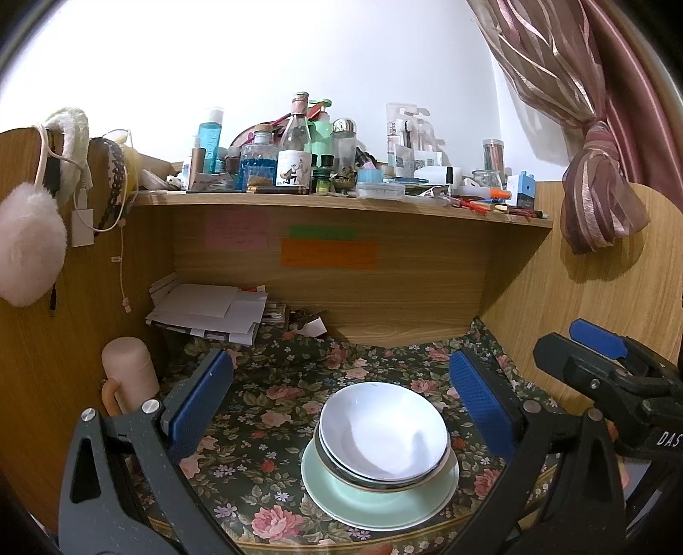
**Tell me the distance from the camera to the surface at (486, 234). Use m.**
Maybe 0.607 m.

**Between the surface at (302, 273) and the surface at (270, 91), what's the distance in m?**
About 0.431 m apart.

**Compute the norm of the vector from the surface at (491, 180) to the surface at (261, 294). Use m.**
I get 0.532 m.

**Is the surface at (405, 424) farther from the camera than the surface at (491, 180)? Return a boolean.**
False

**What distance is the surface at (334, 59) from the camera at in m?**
Its depth is about 0.470 m.

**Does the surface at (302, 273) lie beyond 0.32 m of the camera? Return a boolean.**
True

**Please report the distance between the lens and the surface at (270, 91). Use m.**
It's 0.474 m away.

